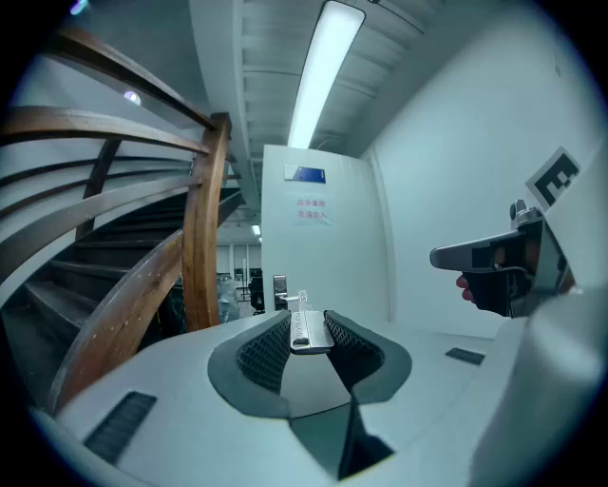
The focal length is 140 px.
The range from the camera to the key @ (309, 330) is 9 cm.
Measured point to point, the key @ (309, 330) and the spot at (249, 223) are 320 cm apart.
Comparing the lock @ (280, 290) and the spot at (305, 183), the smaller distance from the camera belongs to the lock @ (280, 290).
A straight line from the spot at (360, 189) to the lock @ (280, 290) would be 87 cm long.
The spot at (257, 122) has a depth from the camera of 110 cm.
